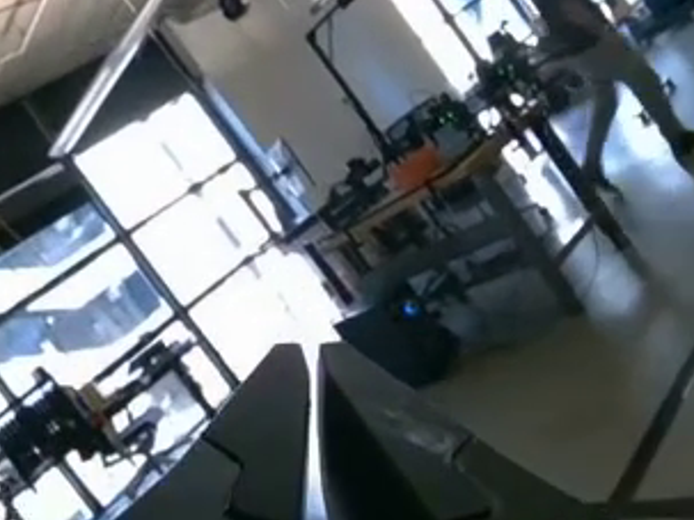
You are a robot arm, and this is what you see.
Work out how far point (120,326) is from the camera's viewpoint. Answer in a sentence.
In camera coordinates, point (120,326) has a depth of 277.1 cm.
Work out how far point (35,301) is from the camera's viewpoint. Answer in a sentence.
In camera coordinates, point (35,301) has a depth of 267.7 cm.
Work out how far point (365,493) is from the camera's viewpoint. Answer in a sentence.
In camera coordinates, point (365,493) has a depth of 7.9 cm.
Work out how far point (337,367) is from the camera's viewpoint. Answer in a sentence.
In camera coordinates, point (337,367) has a depth of 9.3 cm.
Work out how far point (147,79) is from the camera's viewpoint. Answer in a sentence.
In camera coordinates, point (147,79) has a depth of 293.6 cm.
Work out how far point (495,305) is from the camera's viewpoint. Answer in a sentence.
In camera coordinates, point (495,305) has a depth of 232.4 cm.
